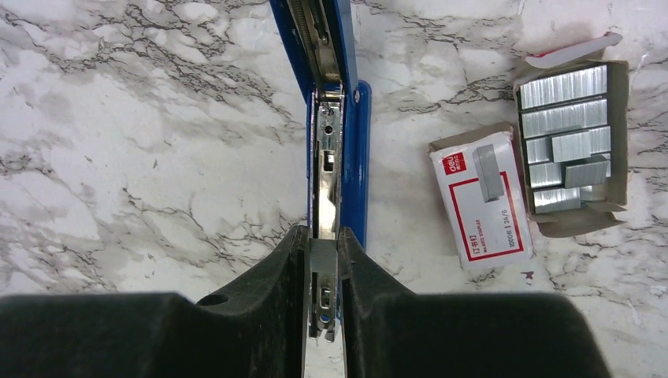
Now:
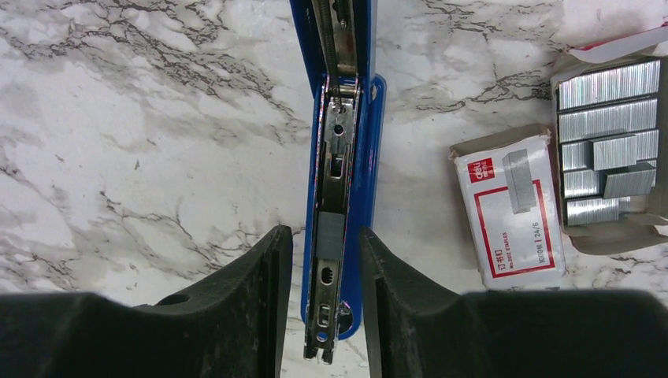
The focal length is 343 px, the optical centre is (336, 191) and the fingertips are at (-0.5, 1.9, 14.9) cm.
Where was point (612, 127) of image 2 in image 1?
[569, 124]
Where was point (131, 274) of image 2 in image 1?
[149, 263]
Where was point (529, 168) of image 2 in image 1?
[496, 161]
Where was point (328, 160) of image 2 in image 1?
[321, 156]
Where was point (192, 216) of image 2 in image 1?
[203, 209]
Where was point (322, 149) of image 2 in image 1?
[315, 147]
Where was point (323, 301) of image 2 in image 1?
[324, 284]
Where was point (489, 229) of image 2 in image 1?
[464, 217]
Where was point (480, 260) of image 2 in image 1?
[457, 245]
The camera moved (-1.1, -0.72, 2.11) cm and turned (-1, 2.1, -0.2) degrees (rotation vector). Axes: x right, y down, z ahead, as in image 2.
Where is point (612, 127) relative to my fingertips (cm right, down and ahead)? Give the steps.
In image 1: (569, 124)
Lens distortion: small
With the camera's turn undone = (569, 124) rotated by (1, -2.1, 0.2) degrees = (552, 120)
Shift in x = 552 - 612 = -60 px
Pixels from centre = 552 - 336 = 216 px
Depth = (focal length * move right - pixels from centre * move ahead) / shift = (343 * (-1.1) - 216 * 2.11) / (-60) = (-377.3 - 455.76) / (-60) = -833.06 / (-60) = 13.9 cm
Right of the camera: about 11.4 cm
Down from the camera: about -2.6 cm
Offset = (right, down, depth) - fingertips = (11.4, -2.6, 13.9) - (-0.5, 1.9, 14.9) = (11.9, -4.5, -1.0) cm
Would closing now pinch that exact spot? no
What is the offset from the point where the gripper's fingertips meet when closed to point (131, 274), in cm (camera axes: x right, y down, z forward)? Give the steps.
In image 1: (149, 263)
Lens distortion: small
With the camera's turn undone = (149, 263) rotated by (1, -2.1, 0.2) degrees = (133, 258)
Shift in y = 258 - 274 = -16 px
Pixels from centre = 258 - 191 = 67 px
Depth = (focal length * move down - pixels from centre * move ahead) / shift = (343 * (-0.72) - 67 * 2.11) / (-16) = (-246.96 - 141.37) / (-16) = -388.33 / (-16) = 24.3 cm
Right of the camera: about -14.7 cm
Down from the camera: about 6.0 cm
Offset = (right, down, depth) - fingertips = (-14.7, 6.0, 24.3) - (-0.5, 1.9, 14.9) = (-14.2, 4.1, 9.4) cm
Would closing now pinch that exact spot? no
